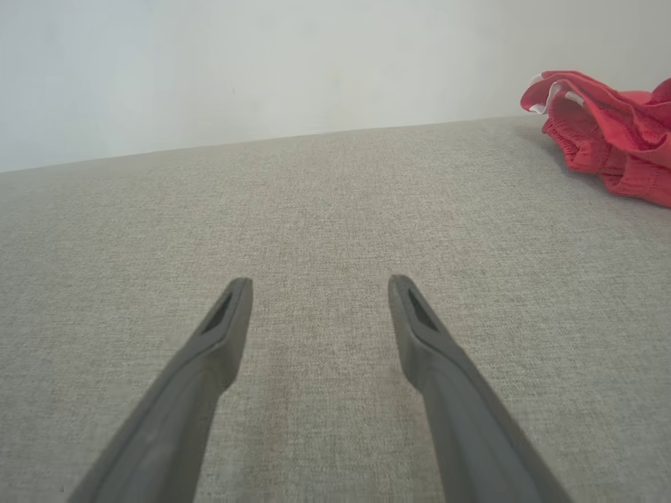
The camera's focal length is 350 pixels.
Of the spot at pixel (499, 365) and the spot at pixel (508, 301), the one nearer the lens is the spot at pixel (499, 365).
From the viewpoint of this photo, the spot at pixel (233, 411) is 0.130 meters away.
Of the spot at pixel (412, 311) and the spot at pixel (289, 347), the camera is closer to the spot at pixel (412, 311).
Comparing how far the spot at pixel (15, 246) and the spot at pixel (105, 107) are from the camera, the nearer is the spot at pixel (15, 246).
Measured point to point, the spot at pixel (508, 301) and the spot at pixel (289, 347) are 0.104 meters apart.
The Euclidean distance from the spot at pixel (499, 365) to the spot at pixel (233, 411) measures 0.109 meters.
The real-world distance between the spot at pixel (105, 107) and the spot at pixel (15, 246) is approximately 0.404 meters.
